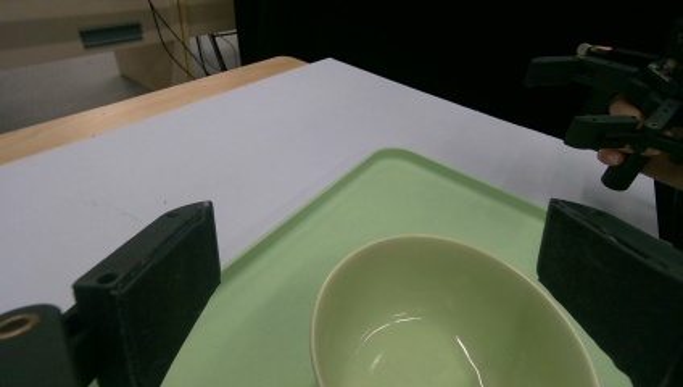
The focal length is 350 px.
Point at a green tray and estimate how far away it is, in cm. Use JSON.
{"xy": [401, 195], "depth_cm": 33.1}
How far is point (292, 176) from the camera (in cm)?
33.5
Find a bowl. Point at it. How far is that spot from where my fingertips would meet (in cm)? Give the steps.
Where the fingertips would meet: pixel (371, 216), depth ≈ 11.4 cm
Bowl: pixel (432, 318), depth ≈ 21.4 cm
Ahead = object depth − fingertip depth = 21.4 − 11.4 = 10.0 cm
Right of the fingertips ≈ 4.6 cm
Down from the fingertips ≈ 6.9 cm
Total distance = √(ahead² + right² + down²) = √(10.0² + 4.6² + 6.9²) = 13.0 cm
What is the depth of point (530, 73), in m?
0.319
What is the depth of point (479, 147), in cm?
42.1
